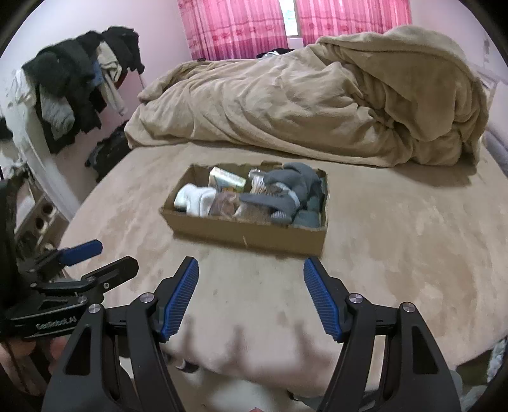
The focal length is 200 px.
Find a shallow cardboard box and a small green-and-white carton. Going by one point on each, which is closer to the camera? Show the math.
Shallow cardboard box: pixel (241, 233), depth ≈ 26.4 cm
Small green-and-white carton: pixel (226, 181), depth ≈ 32.8 cm
Depths: 26.4 < 32.8
Closer: shallow cardboard box
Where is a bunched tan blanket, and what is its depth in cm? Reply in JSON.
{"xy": [317, 104], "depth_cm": 35.2}
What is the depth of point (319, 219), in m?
0.268
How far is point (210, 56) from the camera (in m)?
2.111
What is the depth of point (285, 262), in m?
0.270
